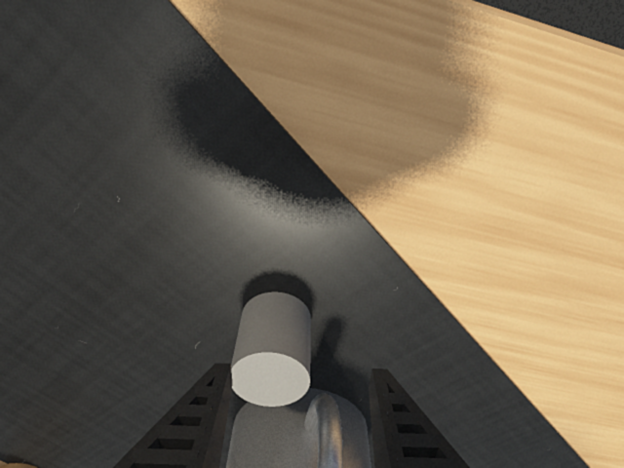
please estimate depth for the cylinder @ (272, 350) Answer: 0.173 m
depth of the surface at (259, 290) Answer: 0.203 m
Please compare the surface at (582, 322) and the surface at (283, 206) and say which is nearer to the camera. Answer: The surface at (283, 206)
